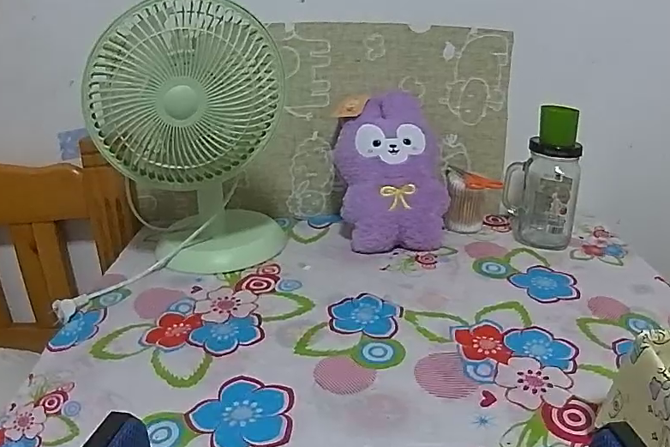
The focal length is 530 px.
Query: What's the actual width across the purple plush toy at pixel [394, 203], in meters? Number only.
Result: 0.124
Query: I'm trying to figure out if the purple plush toy at pixel [394, 203] or the mint-green desk fan at pixel [185, 75] is closer to the camera. Which?
Result: mint-green desk fan
Query: How far is the green lid at pixel [556, 117] from the mint-green desk fan at pixel [185, 75], in meters? Number only.
Result: 0.448
